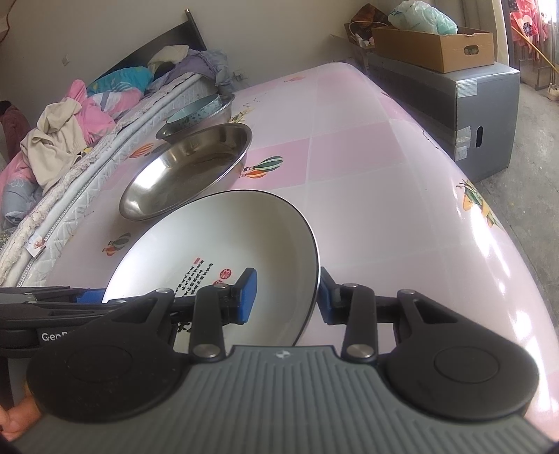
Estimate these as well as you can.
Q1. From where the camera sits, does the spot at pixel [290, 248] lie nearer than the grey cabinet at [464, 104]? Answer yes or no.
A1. Yes.

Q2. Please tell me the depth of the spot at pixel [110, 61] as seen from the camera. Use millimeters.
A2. 1640 millimeters.

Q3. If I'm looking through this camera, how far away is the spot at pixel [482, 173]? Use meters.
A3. 0.729 meters.

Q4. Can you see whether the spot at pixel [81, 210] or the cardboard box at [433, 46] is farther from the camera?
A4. The spot at pixel [81, 210].

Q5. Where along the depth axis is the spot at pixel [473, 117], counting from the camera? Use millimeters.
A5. 585 millimeters.

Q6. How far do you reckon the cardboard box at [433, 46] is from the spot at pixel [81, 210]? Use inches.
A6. 46.0 inches.

